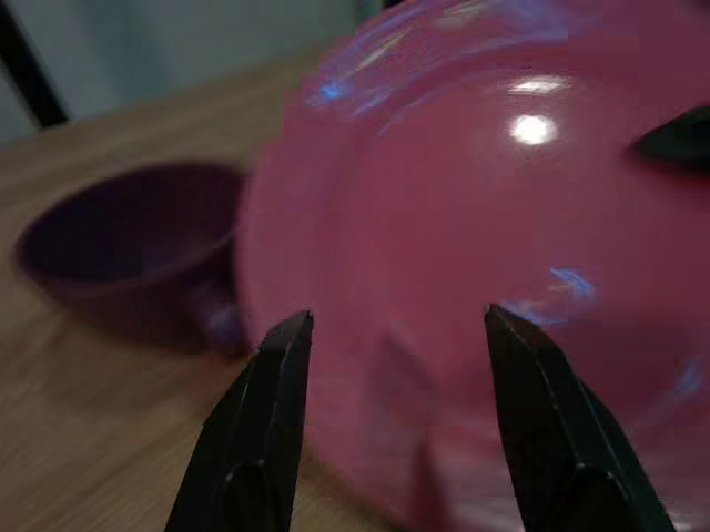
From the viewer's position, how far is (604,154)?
15.5 centimetres

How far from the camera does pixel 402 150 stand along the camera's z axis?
18.0cm

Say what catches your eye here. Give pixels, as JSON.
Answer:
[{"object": "purple cup", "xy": [123, 237]}]

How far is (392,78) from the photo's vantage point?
0.178 metres

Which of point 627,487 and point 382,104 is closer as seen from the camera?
point 627,487

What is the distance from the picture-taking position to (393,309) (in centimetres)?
15.6

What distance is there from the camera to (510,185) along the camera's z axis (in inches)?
6.62

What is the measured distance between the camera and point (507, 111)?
0.577 ft

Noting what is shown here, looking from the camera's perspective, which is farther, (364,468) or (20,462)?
(20,462)

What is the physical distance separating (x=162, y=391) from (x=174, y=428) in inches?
0.80

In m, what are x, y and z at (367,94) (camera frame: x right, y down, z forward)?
(0.004, -0.067, 0.180)

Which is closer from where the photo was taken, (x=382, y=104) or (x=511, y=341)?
(x=511, y=341)

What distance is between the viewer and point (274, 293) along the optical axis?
0.154 meters

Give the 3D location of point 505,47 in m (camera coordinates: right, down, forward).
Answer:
(0.057, -0.083, 0.173)

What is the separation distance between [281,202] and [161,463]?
10.5cm

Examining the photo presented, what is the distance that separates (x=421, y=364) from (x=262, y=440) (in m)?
0.086

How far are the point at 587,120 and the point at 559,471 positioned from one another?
0.431ft

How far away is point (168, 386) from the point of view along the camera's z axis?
0.190 meters
